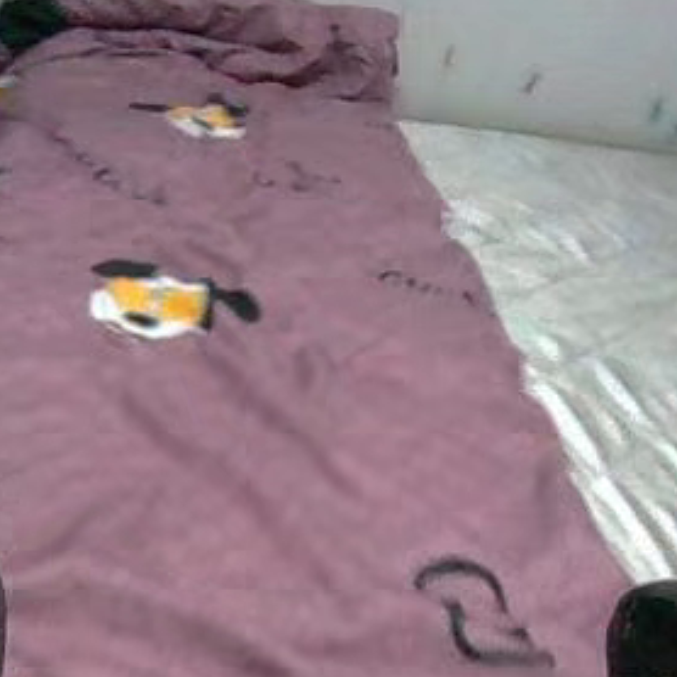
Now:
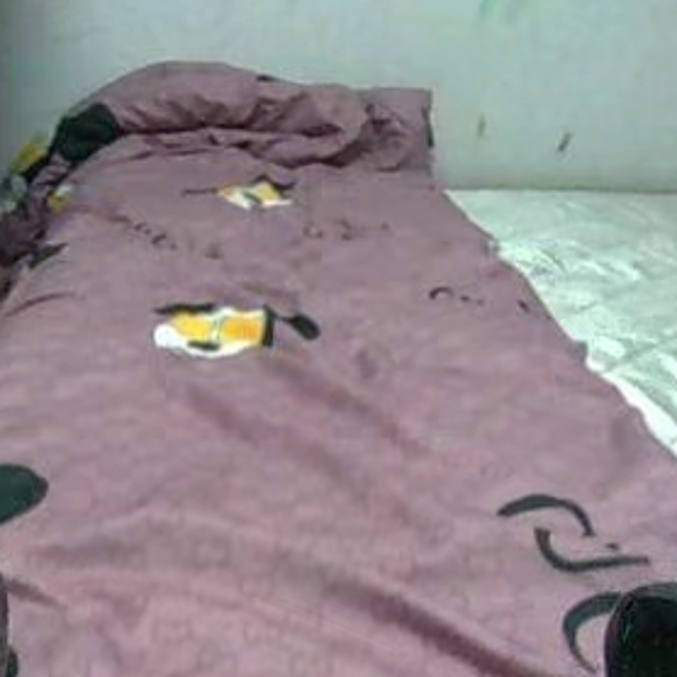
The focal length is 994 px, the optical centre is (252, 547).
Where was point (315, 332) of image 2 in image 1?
[256, 315]
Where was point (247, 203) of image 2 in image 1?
[197, 131]
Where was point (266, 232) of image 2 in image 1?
[215, 174]
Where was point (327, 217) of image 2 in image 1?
[279, 159]
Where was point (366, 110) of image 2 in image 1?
[331, 30]
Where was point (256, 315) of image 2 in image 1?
[197, 289]
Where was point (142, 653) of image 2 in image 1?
out of view
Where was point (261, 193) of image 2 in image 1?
[213, 118]
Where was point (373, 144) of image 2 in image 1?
[335, 66]
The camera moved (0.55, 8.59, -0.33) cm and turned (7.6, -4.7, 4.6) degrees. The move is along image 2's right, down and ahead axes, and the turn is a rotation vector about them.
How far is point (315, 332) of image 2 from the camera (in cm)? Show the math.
In image 1: (256, 315)
Lens distortion: small
With the camera's turn undone = (256, 315) rotated by (-7.6, 4.7, -4.6) degrees = (324, 447)
Shift in y = 447 − 332 = 115 px
Pixels from centre = 447 − 547 = -100 px
Depth = (focal length × move down − pixels from centre × move ahead) ÷ shift = (994 × 8.59 − (-100) × (-0.33)) ÷ 115 = (8538.46 − 33) ÷ 115 = 8505.46 ÷ 115 = 74.0 cm
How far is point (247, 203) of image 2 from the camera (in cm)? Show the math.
In image 1: (197, 131)
Lens distortion: small
With the camera's turn undone = (197, 131) rotated by (-7.6, 4.7, -4.6) degrees = (253, 282)
Shift in y = 282 − 203 = 79 px
Pixels from centre = 282 − 547 = -265 px
Depth = (focal length × move down − pixels from centre × move ahead) ÷ shift = (994 × 8.59 − (-265) × (-0.33)) ÷ 79 = (8538.46 − 87.45) ÷ 79 = 8451.01 ÷ 79 = 107.0 cm
